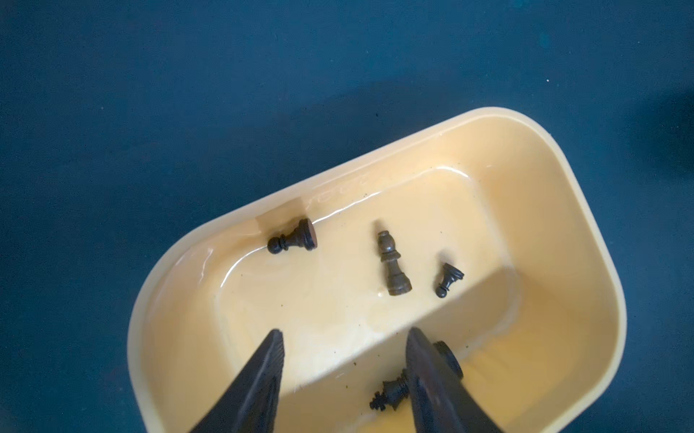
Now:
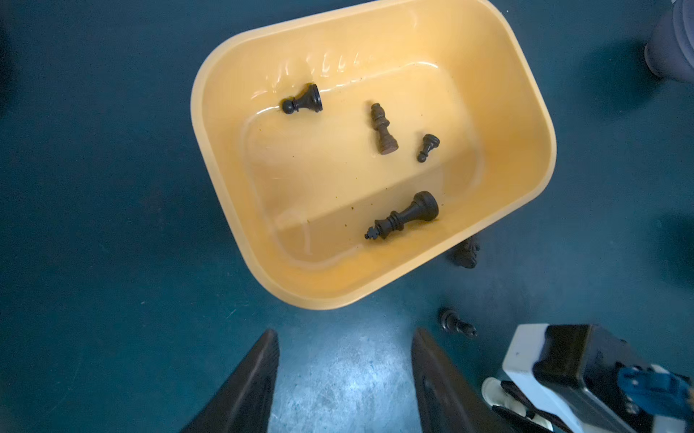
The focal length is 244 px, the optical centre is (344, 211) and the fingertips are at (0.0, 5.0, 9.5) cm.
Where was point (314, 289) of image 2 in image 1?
out of view
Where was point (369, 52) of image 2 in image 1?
[379, 174]
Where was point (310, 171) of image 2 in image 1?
[303, 322]
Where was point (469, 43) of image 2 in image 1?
[503, 155]
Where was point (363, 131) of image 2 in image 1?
[369, 262]
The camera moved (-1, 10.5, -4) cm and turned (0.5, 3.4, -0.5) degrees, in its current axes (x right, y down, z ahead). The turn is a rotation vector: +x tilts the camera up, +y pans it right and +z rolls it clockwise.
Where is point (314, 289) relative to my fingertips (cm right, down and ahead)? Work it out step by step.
Same point in image 1: out of view, so can't triangulate
Estimated depth ≈ 15.5 cm
Right of the camera ≈ -1.9 cm
Down from the camera ≈ 4.7 cm
Offset = (right, down, depth) - fingertips = (-1.9, 4.7, 15.5) - (0.0, 5.0, 9.5) = (-1.9, -0.3, 6.0) cm
Between the fingers? no
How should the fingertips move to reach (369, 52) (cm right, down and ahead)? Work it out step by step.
Same point in image 1: (379, 174)
Lens distortion: small
Without the rotation = (379, 174) rotated by (-0.5, -3.4, 0.5) degrees = (365, 177)
Shift in y = 177 - 52 = 125 px
Pixels from centre = 177 - 211 = -34 px
Depth = (focal length × move down - pixels from centre × move ahead) / shift = (244 × 10.5 - (-34) × (-4)) / 125 = (2562 - 136) / 125 = 2426 / 125 = 19.4 cm
Right of the camera ≈ 2.1 cm
Down from the camera ≈ -11.9 cm
Offset = (right, down, depth) - fingertips = (2.1, -11.9, 19.4) - (0.0, 5.0, 9.5) = (2.1, -16.9, 9.9) cm
Between the fingers? no
